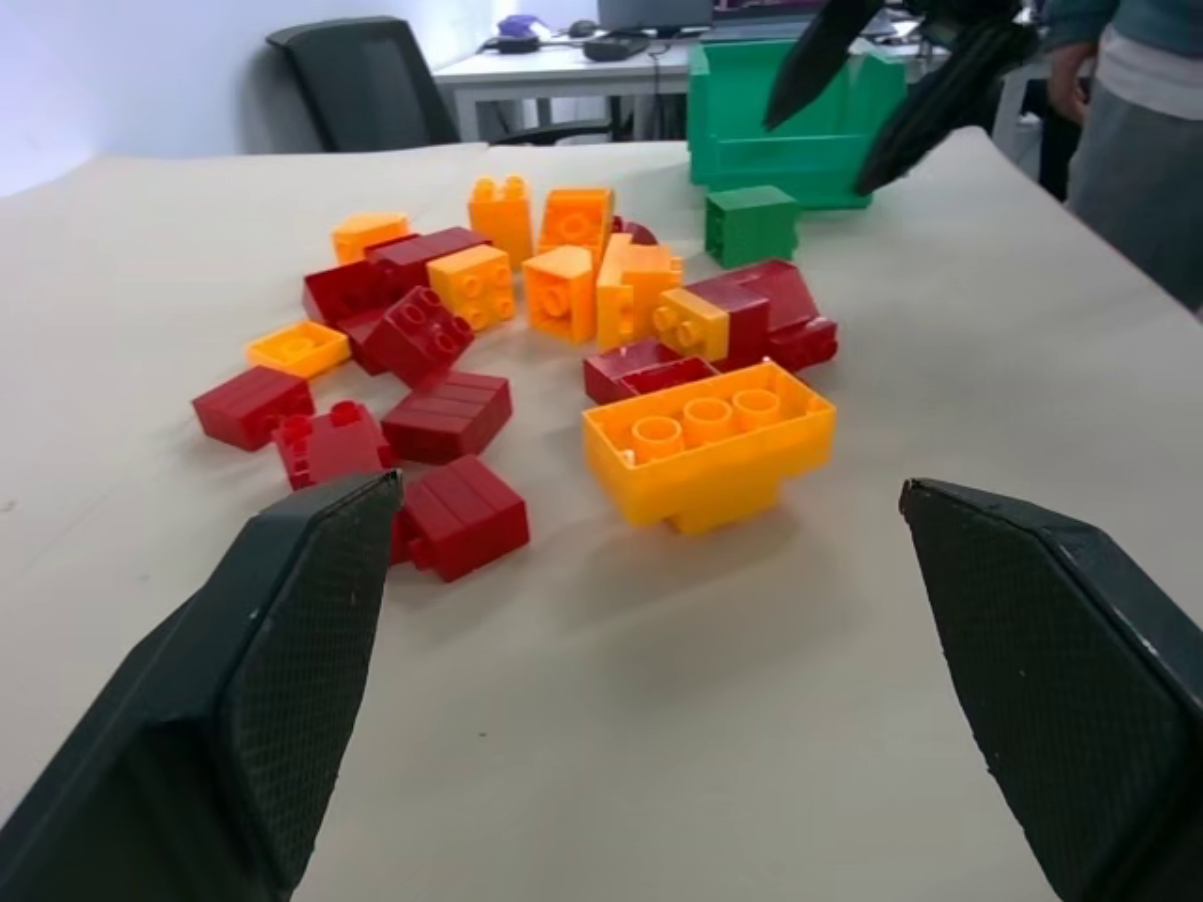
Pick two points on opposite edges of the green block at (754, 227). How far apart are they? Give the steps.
Physical size ≈ 4.5 cm
Opposite edges: (707, 227), (794, 227)
Apparent size = 794 - 707 = 87 px
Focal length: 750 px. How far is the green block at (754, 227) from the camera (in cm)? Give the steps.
Depth = focal length · physical size / apparent size = 750 · 4.5 / 87 = 38.8 cm
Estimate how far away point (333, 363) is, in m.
0.32
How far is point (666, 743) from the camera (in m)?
0.17
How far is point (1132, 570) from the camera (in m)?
0.07
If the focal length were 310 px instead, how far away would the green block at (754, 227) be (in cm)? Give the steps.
Depth = focal length · physical size / apparent size = 310 · 4.5 / 87 = 16.0 cm
